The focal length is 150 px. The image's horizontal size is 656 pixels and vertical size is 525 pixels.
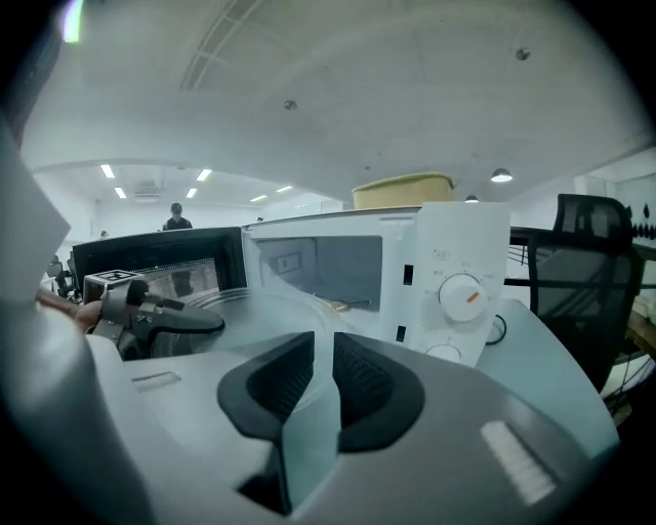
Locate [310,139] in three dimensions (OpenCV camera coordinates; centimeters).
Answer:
(-30.5, -262.5, 290.6)

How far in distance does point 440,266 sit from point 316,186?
162.68 inches

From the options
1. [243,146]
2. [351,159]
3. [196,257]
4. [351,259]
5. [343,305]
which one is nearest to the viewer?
[196,257]

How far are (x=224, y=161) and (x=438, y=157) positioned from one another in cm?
511.8

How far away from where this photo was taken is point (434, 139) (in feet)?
8.93

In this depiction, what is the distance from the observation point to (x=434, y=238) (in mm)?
130

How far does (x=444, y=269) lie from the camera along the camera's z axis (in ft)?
0.40

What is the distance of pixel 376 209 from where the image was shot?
17.4 cm

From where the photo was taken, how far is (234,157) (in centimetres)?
219.3

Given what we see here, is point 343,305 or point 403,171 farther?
point 403,171

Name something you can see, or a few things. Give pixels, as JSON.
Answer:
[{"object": "clear glass turntable plate", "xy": [252, 313]}, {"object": "control dial", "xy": [459, 298]}, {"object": "black chair", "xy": [588, 267]}]

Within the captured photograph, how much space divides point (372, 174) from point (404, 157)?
3.966 feet

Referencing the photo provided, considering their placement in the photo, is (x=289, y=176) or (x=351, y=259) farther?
(x=289, y=176)

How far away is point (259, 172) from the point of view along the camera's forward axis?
8.744 feet

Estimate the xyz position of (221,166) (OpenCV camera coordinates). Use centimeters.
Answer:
(-174.6, -158.7, 213.5)

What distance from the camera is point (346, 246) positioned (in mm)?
499

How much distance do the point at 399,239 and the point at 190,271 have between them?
0.37 meters

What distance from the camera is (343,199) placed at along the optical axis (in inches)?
191.16
